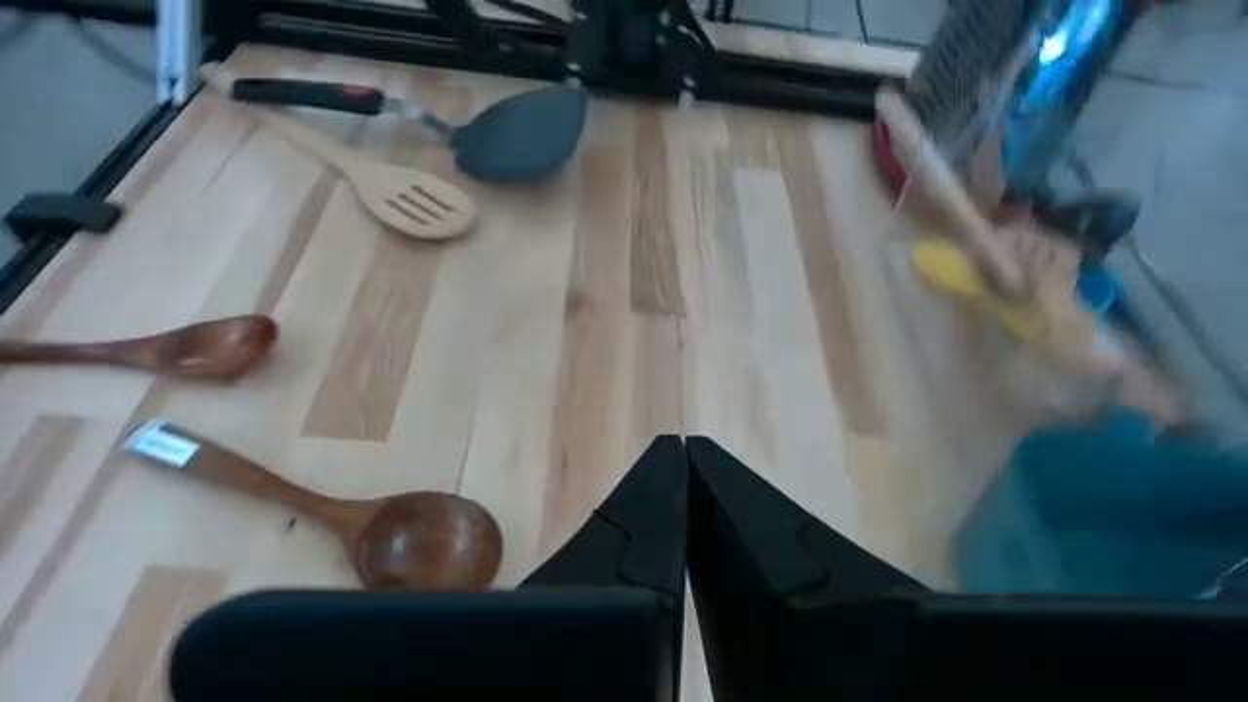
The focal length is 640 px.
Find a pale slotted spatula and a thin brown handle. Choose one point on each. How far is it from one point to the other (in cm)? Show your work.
Pale slotted spatula: pixel (410, 197), depth ≈ 46.4 cm
Thin brown handle: pixel (929, 172), depth ≈ 41.0 cm
Offset in the image plane ≈ 35.6 cm
Depth offset = 46.4 − 41.0 = 5.4 cm
Total distance = √(offset in the image plane² + depth offset²) = √(35.6² + 5.4²) = 36.0 cm
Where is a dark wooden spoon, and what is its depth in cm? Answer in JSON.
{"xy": [422, 537], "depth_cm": 29.3}
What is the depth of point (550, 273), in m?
0.442
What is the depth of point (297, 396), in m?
0.353
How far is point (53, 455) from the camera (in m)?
0.313
